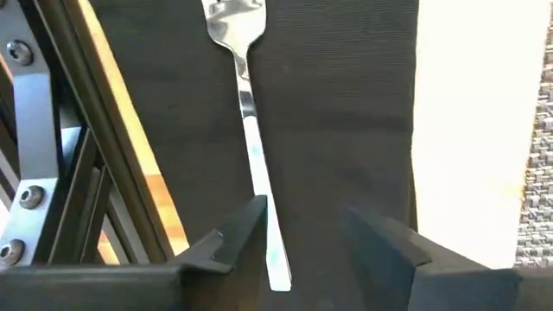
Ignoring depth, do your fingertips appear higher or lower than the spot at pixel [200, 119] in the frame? lower
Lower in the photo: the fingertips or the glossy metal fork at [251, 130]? the fingertips
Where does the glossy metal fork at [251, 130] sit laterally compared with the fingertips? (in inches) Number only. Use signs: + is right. -1
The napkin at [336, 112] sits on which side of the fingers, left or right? right
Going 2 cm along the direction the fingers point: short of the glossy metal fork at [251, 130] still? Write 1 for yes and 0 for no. 1
